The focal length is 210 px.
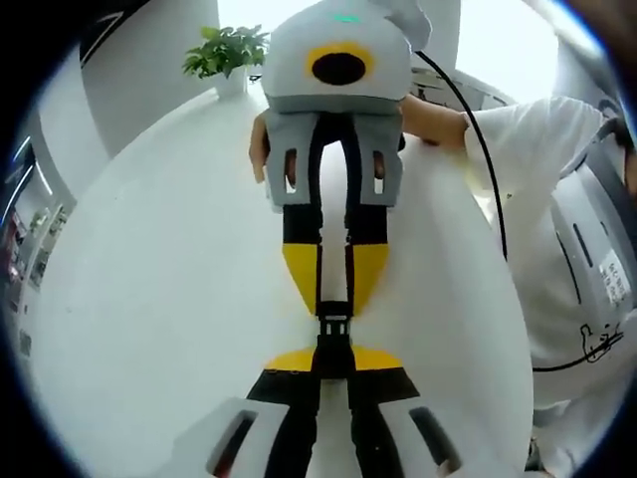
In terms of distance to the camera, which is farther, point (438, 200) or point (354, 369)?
point (438, 200)

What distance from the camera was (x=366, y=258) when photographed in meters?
0.129

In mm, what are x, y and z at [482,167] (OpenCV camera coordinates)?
(220, -116, 224)

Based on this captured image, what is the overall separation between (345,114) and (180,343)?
0.690 feet

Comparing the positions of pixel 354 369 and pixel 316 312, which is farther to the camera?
pixel 316 312

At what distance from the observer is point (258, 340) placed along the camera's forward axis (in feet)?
0.445

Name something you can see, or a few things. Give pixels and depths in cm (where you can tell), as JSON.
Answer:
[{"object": "black cable", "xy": [488, 159]}, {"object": "white sleeve", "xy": [519, 149]}, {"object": "potted plant", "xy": [226, 51]}, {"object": "white table", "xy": [150, 278], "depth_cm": 16.4}, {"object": "small black plastic buckle", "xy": [333, 335], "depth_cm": 13.3}]

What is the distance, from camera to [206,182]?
9.80 inches

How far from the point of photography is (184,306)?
0.149 meters

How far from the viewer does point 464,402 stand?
0.098 m

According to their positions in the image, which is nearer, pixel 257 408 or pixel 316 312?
pixel 257 408

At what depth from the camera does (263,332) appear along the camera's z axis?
0.139 m

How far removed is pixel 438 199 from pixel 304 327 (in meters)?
0.195

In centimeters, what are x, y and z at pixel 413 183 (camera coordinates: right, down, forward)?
(10.2, -7.8, 22.8)

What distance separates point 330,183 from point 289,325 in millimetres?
158

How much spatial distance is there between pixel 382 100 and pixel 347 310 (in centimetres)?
13.5

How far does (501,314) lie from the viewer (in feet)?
0.436

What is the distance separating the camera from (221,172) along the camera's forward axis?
0.259 meters
